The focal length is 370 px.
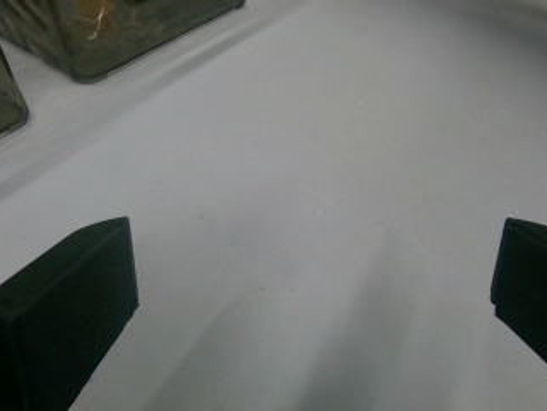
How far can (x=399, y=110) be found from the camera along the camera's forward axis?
22.2 cm

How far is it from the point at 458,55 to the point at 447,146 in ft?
0.377

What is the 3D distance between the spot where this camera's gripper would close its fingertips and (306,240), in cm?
4.2

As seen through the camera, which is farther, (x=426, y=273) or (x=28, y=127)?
(x=28, y=127)

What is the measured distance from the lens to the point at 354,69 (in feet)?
0.801

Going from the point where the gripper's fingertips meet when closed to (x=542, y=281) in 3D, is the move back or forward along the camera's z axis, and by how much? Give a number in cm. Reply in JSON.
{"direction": "back", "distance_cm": 4.3}

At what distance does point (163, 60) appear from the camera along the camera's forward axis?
222 mm

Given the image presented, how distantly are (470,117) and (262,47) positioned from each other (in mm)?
141

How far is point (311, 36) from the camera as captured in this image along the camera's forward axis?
0.265 m

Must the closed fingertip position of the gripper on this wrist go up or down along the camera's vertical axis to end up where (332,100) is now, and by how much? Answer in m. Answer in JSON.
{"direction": "up", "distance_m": 0.070}

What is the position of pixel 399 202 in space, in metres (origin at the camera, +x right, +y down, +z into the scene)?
(0.059, -0.001, 0.174)

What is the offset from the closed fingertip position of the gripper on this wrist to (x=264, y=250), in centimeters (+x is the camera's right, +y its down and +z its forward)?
(-1.5, 1.1, 3.5)

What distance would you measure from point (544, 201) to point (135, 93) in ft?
0.728

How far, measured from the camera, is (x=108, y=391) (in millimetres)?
111

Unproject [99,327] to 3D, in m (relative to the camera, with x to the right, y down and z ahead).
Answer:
(-0.034, 0.024, 0.072)

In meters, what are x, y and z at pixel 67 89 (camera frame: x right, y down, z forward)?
(-0.108, -0.060, 0.195)

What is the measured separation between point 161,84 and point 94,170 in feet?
0.228

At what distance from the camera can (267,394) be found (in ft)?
0.380

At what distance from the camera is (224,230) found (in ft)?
0.499

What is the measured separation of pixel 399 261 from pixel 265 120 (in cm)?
10.0

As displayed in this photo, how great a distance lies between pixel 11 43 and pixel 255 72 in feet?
0.461

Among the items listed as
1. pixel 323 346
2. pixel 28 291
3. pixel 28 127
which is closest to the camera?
pixel 28 291

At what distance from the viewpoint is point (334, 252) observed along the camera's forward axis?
0.152 metres

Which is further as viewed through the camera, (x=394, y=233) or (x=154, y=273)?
(x=394, y=233)

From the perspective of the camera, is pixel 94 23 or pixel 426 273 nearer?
pixel 426 273

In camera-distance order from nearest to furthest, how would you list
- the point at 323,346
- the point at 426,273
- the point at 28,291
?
the point at 28,291 < the point at 323,346 < the point at 426,273

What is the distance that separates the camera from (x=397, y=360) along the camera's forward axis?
0.127 meters
